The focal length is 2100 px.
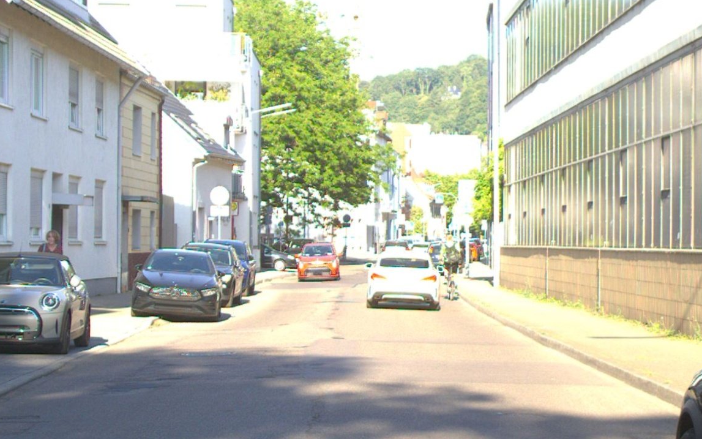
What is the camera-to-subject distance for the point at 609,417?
19389mm

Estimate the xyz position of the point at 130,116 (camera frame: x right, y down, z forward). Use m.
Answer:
(-5.91, -2.74, 56.26)

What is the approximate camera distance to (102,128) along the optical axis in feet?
170

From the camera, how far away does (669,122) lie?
36606mm

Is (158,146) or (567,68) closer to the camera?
(567,68)

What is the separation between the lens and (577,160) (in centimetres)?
5116

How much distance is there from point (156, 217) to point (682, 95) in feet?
95.0

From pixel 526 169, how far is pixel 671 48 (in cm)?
2965

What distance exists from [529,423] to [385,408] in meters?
1.72

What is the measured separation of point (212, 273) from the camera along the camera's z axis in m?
42.8

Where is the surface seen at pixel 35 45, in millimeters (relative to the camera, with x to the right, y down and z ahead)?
(-6528, -3571, 43441)

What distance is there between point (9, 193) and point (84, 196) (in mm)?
6705

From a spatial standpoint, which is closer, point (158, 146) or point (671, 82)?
point (671, 82)

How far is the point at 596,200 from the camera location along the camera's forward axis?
156ft

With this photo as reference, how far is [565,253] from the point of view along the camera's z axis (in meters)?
52.9

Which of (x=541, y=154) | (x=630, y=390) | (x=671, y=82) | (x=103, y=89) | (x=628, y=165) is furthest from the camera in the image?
(x=541, y=154)

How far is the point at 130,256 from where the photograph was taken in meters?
56.3

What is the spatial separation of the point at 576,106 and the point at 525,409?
32.5m

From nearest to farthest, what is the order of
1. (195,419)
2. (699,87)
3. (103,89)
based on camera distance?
1. (195,419)
2. (699,87)
3. (103,89)

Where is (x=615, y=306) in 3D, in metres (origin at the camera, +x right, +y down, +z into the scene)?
(5.37, 1.75, 42.59)

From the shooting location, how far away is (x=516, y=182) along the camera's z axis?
220ft

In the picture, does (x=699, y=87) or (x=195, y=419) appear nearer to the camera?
(x=195, y=419)

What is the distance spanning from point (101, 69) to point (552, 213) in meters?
13.5
